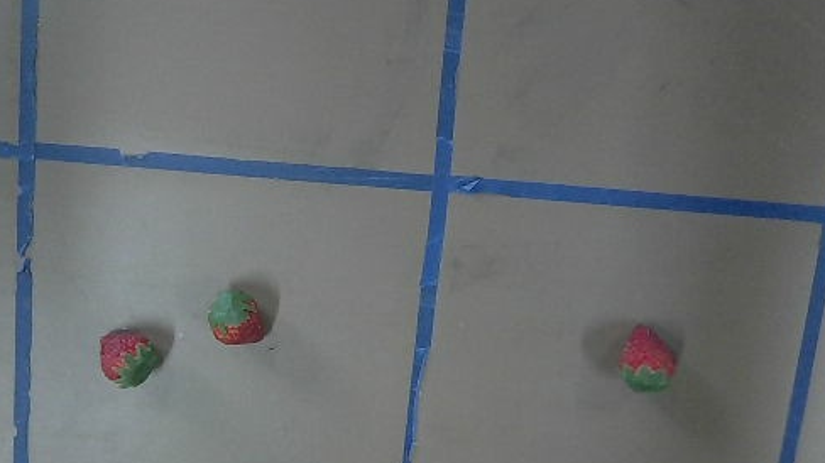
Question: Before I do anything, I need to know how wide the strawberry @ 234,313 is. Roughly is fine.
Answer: 0.03 metres

